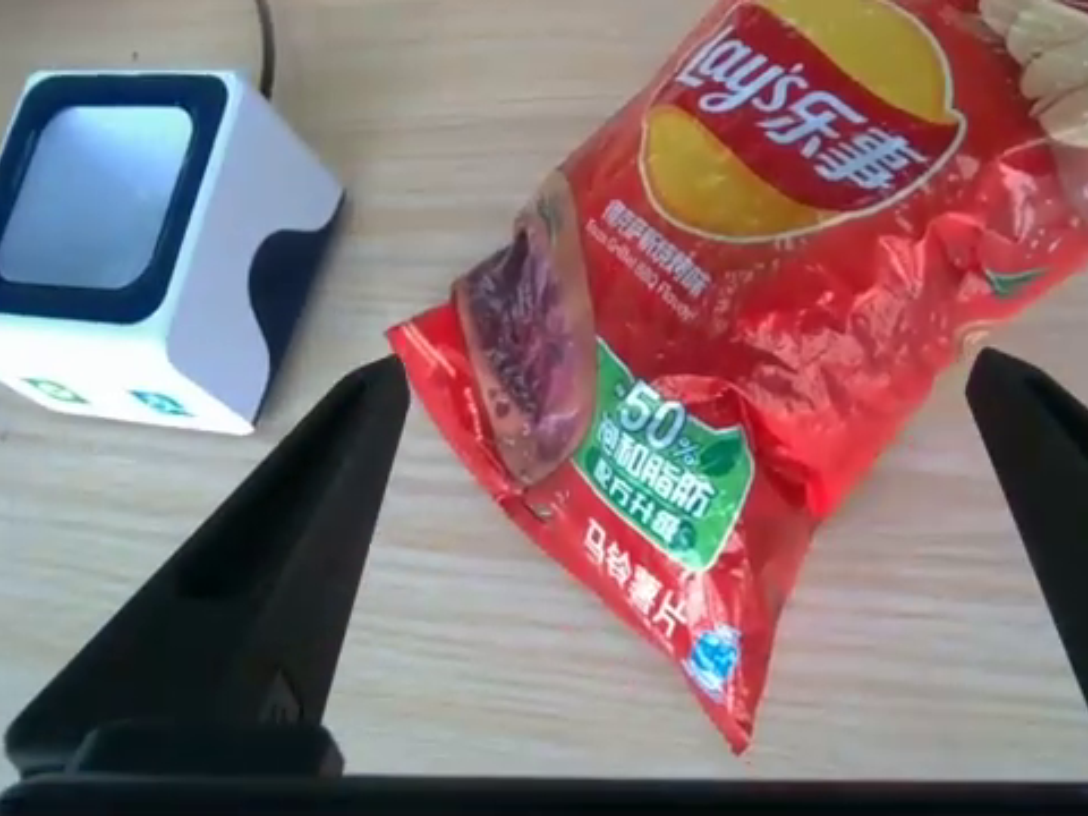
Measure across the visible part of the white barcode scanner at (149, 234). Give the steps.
Physical size: about 13.6 cm
Endpoints: (81, 412), (213, 72)
Apparent size = sqrt((213 - 81)^2 + (412 - 72)^2) = 365 px
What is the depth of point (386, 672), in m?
0.239
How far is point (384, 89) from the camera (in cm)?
33.2
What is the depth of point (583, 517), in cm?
20.0
